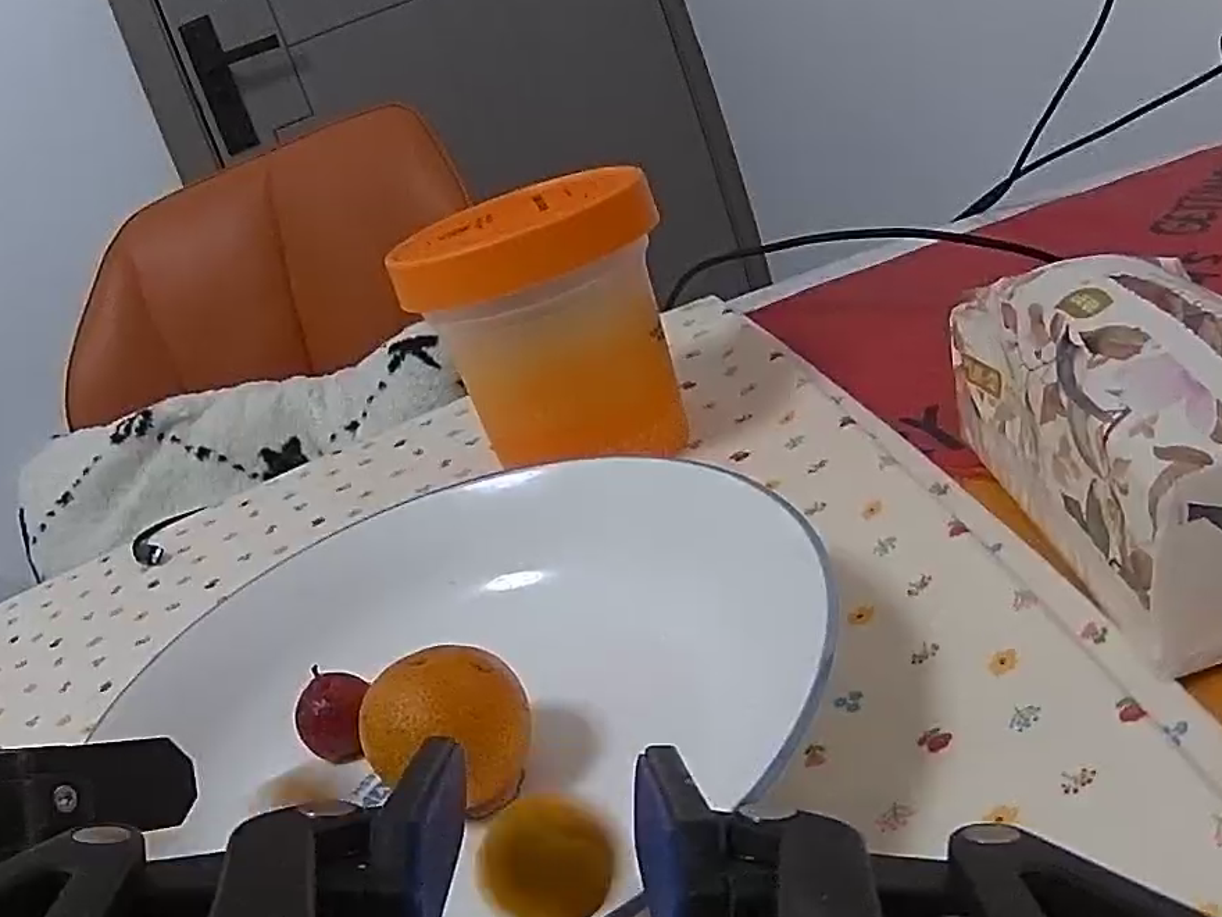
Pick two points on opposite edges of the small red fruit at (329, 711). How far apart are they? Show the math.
Actual size ≈ 2.4 cm
Edges: (326, 760), (333, 671)
Size in pixels = √((333 − 326)² + (760 − 671)²) = 89 px
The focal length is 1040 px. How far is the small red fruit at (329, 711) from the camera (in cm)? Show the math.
Distance = focal length × actual size ÷ size in pixels = 1040 × 2.4 ÷ 89 = 28.0 cm
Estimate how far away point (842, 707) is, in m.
0.234
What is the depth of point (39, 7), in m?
1.370
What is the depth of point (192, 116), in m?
1.485
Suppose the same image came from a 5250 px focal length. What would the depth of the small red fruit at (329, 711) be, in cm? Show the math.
Distance = focal length × actual size ÷ size in pixels = 5250 × 2.4 ÷ 89 = 141.6 cm
